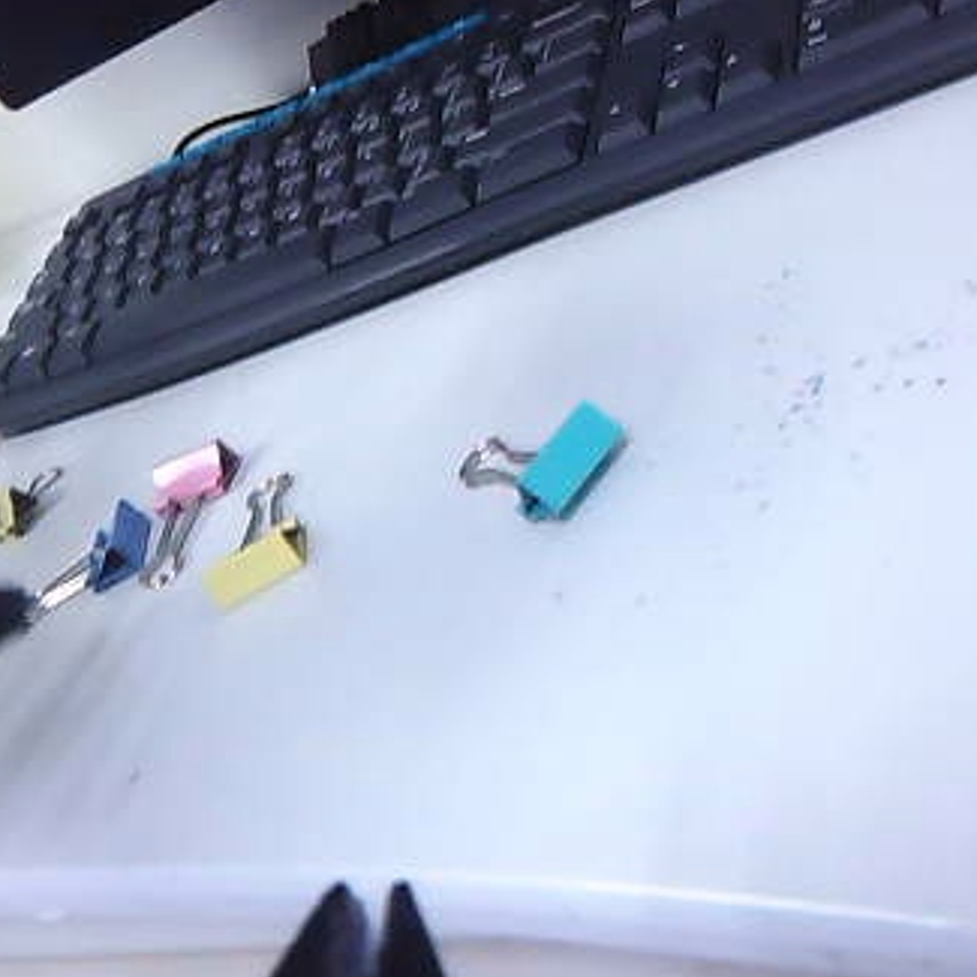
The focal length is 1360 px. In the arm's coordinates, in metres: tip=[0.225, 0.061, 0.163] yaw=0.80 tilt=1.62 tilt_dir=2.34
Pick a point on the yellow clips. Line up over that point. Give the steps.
Yellow clips: at (1, 509)
Going straight down, the gripper lands: below the image
Gap right in the image ≈ -0.237 m
Gap up in the image ≈ 0.316 m
Image right, in the arm's axes = (cos(yaw), sin(yaw)) = (cos(0.80), sin(0.80)) = (0.697, 0.717)
Image up, in the arm's axes = (-sin(yaw), cos(yaw)) = (-0.717, 0.697)
Move = gap right × image right + gap up × image up = -0.237 × (0.697, 0.717) + 0.316 × (-0.717, 0.697) = (-0.392, 0.050) m
Target = tip + move = (0.225, 0.061) + (-0.392, 0.050) = (-0.167, 0.111) m
Distance to move = √((-0.392)² + 0.050²) = 0.395 m
Lined up to begin with (within 0.02 m)? 0.395 ≥ 0.02, so no
